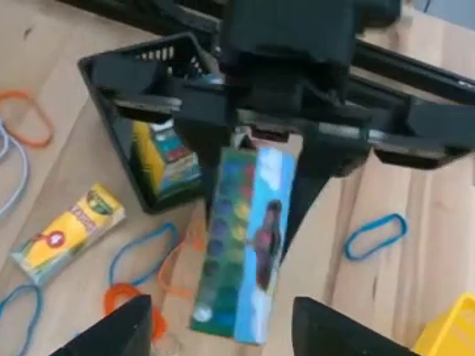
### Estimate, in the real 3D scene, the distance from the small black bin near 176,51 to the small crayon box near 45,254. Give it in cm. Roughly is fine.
~23 cm

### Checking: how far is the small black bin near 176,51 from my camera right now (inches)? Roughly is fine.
16 in.

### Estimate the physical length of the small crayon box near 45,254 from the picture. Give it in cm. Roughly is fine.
That's around 9 cm.

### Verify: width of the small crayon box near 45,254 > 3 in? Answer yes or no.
No

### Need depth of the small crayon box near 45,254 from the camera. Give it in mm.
Around 346 mm.

